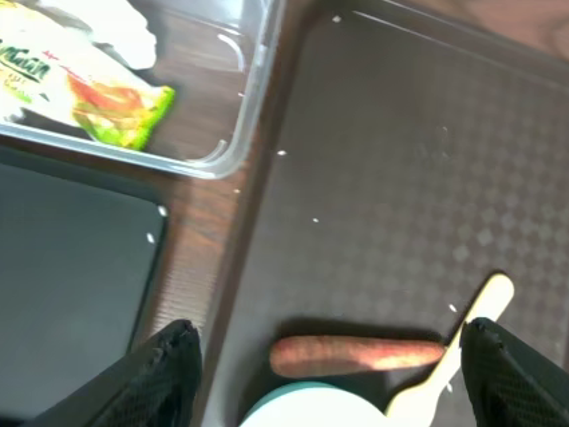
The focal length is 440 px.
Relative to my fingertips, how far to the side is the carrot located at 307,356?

left 0.013 meters

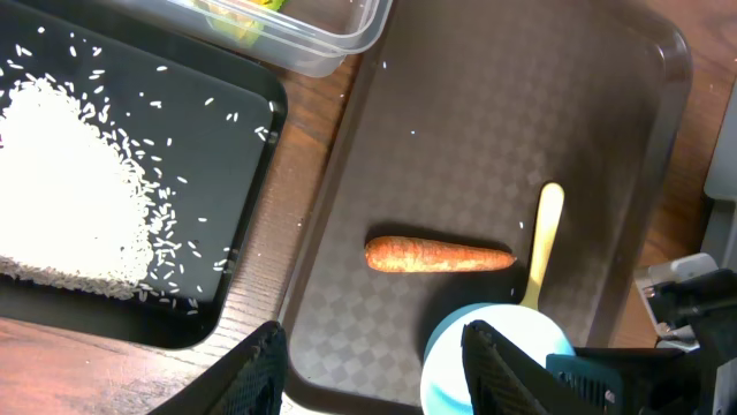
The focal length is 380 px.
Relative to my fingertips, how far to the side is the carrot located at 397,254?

right 0.020 meters

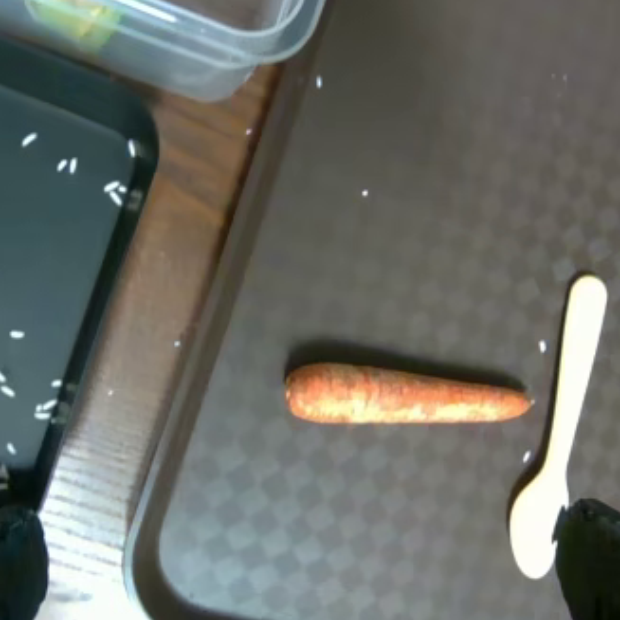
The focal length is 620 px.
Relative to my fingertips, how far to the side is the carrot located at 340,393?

right 0.021 meters

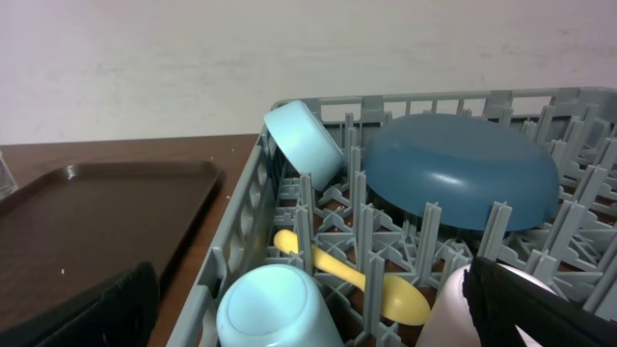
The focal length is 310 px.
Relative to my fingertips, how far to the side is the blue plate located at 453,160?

right 0.135 meters

